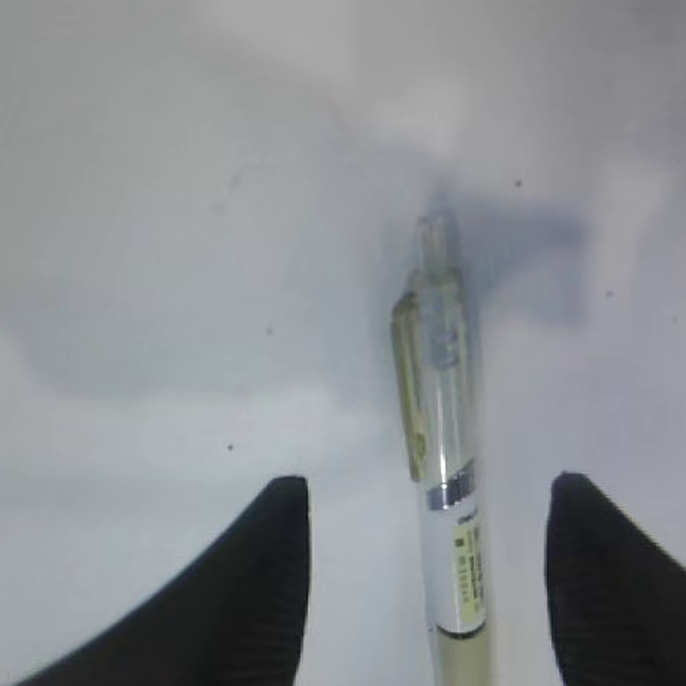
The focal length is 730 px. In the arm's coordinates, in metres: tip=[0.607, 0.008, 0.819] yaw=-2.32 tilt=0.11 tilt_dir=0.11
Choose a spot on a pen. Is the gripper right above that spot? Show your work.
Pen: at (429, 317)
Spot straight below the gripper: (440, 437)
Gap right in the picture ≈ -0.003 m
Gap up in the picture ≈ 0.026 m
Picture right, in the arm's axes = (cos(yaw), sin(yaw)) = (cos(-2.32), sin(-2.32)) = (-0.681, -0.732)
Picture up, in the arm's axes = (-sin(yaw), cos(yaw)) = (0.732, -0.681)
Move = gap right × picture right + gap up × picture up = -0.003 × (-0.681, -0.732) + 0.026 × (0.732, -0.681) = (0.021, -0.016) m
Target = tip + move = (0.607, 0.008) + (0.021, -0.016) = (0.628, -0.008) m
Distance to move = √(0.021² + (-0.016)²) = 0.026 m
Lined up (within 0.02 m)? 0.026 ≥ 0.02, so no
